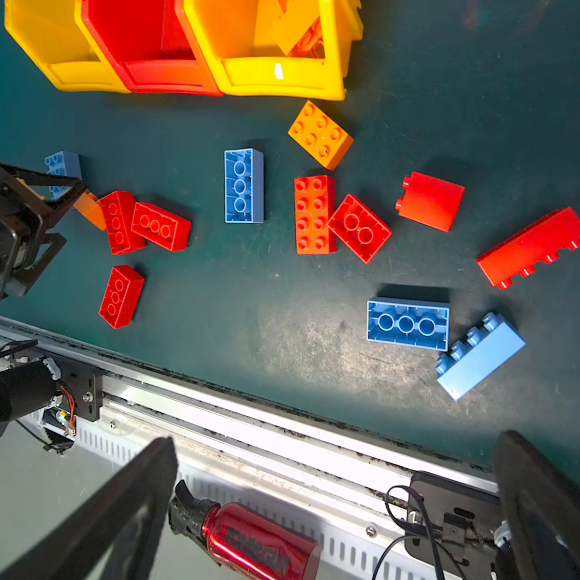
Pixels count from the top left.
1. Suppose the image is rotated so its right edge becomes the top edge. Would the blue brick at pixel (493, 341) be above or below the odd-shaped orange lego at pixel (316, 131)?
Above.
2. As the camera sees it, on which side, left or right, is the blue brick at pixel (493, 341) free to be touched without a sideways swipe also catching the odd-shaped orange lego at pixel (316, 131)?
Right.
